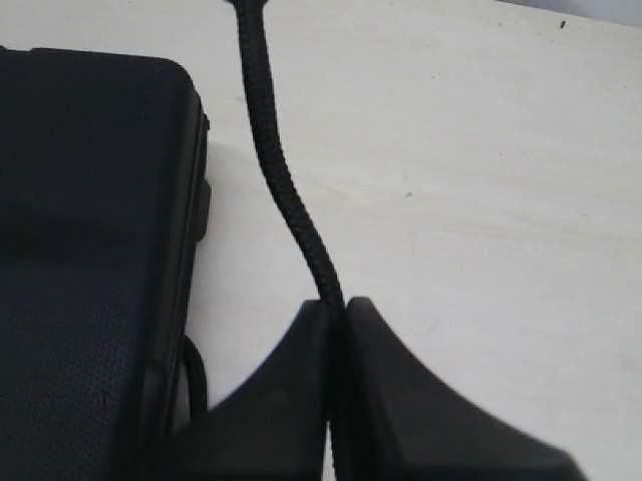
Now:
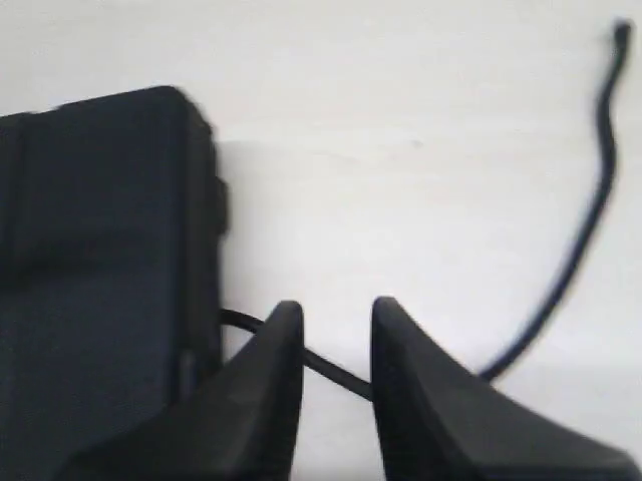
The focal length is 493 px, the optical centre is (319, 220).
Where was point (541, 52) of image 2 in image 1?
[525, 125]
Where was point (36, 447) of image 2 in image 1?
out of view
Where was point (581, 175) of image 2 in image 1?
[550, 250]
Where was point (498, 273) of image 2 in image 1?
[460, 333]
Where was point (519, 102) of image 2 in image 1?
[499, 167]
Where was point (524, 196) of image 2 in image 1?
[494, 260]
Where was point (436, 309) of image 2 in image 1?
hidden
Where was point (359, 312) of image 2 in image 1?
hidden
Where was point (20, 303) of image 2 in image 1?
out of view
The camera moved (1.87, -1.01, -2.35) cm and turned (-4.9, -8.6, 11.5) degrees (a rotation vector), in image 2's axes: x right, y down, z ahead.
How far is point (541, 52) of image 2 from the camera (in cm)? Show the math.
Same point in image 1: (525, 125)
Lens distortion: small
With the camera's turn undone = (525, 125) rotated by (4.9, 8.6, -11.5) degrees = (594, 20)
Parallax in x = 594 - 541 = 53 px
Pixels from centre = 594 - 319 = 275 px
Depth = (focal length * move right - pixels from centre * move ahead) / parallax = (493 * 1.87 - 275 * (-2.35)) / 53 = (921.91 - (-646.25)) / 53 = 1568.16 / 53 = 29.6 cm
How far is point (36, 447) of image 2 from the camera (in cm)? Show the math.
Same point in image 1: out of view, so can't triangulate
Estimated depth: about 17.9 cm
